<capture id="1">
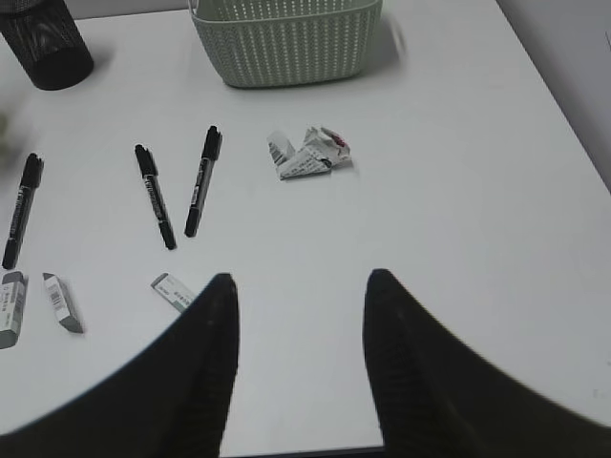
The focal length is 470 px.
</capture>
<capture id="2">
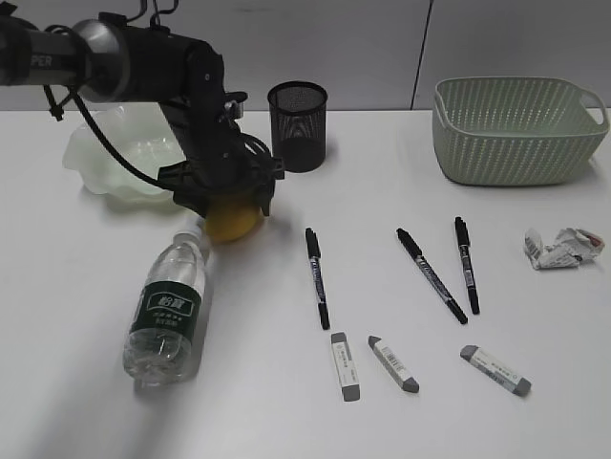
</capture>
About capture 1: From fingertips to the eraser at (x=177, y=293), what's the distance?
About 268 mm.
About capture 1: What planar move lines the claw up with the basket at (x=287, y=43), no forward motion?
Left: 8 mm, up: 32 mm.
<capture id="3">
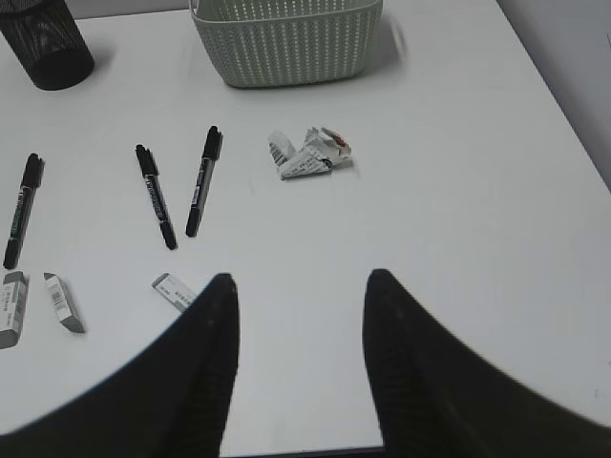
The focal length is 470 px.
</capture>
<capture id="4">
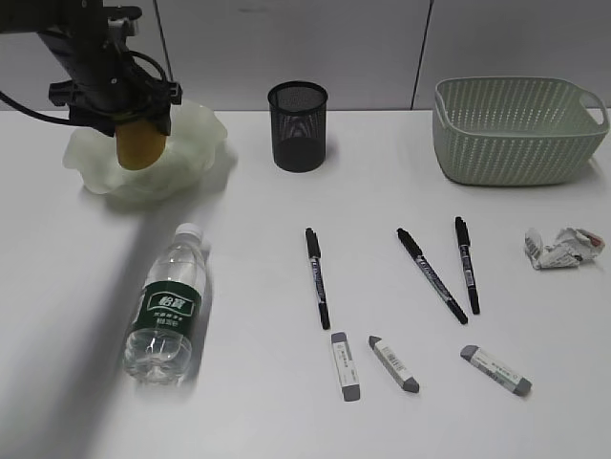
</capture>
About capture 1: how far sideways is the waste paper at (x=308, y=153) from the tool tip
Right: 10 mm.
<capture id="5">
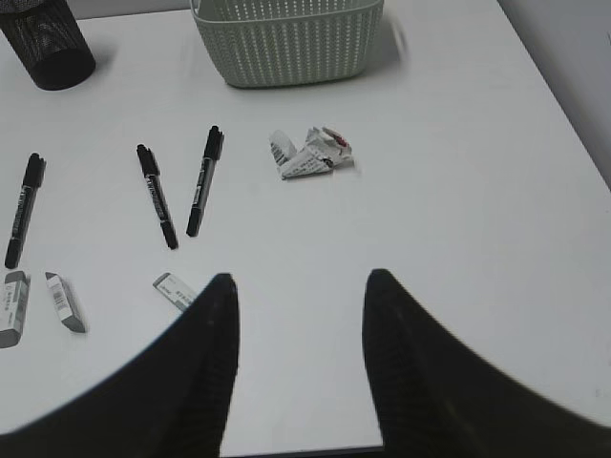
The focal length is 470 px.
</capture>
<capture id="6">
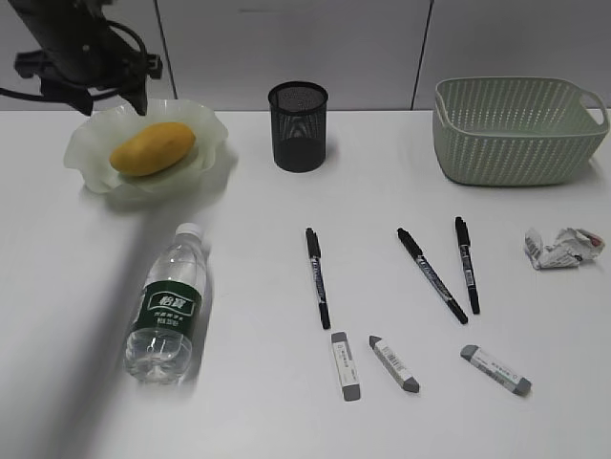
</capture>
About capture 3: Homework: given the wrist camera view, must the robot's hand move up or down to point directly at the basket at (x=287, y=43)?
Up.
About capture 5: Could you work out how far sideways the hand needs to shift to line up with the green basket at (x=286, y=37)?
Left: 9 mm.
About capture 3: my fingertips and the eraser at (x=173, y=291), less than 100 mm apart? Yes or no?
No.
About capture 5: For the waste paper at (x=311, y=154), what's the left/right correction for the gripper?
Right: 13 mm.
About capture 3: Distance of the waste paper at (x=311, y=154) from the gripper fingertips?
About 328 mm.
